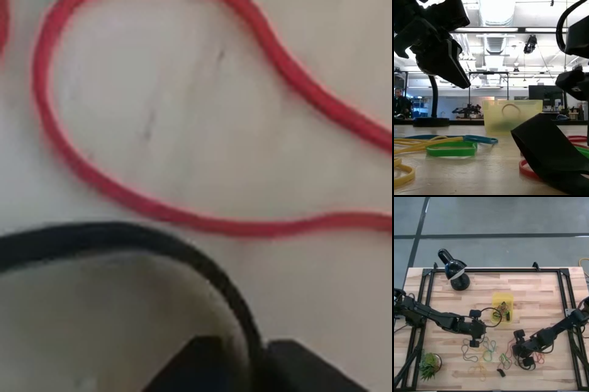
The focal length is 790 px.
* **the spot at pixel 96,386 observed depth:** 0.107 m
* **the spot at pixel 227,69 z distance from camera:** 0.117 m
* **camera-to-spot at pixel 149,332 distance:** 0.109 m
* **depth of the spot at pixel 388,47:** 0.121 m
